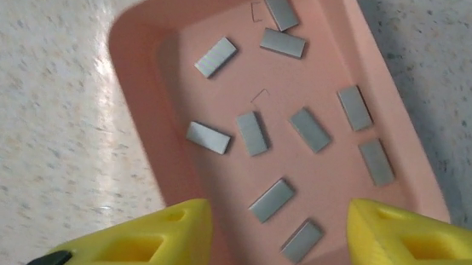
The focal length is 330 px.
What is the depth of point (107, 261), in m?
0.063
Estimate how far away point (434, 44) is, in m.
0.214
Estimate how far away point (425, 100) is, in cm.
21.1
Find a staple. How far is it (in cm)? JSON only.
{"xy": [224, 49], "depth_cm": 21.3}
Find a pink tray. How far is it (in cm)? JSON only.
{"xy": [162, 36], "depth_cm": 21.2}
